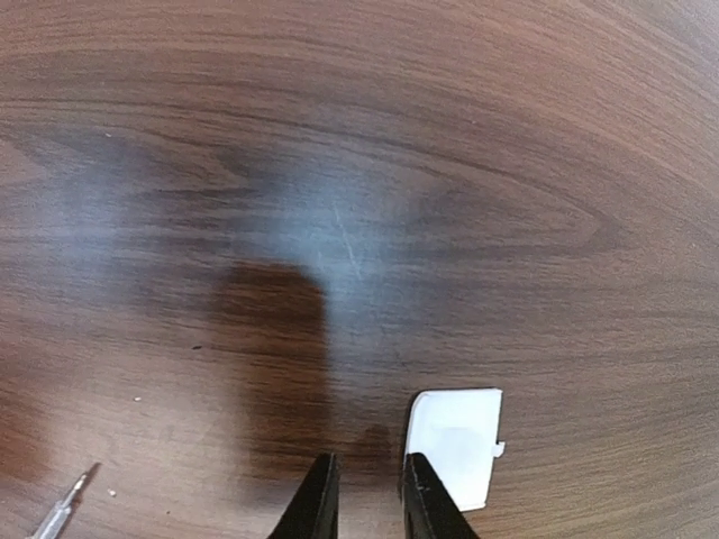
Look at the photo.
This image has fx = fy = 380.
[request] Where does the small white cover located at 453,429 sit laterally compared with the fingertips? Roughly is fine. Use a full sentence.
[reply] The off-center distance of the small white cover located at 453,429 from the gripper centerline is 0.03 metres right.
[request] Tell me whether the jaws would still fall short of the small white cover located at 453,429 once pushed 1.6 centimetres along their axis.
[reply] Yes.
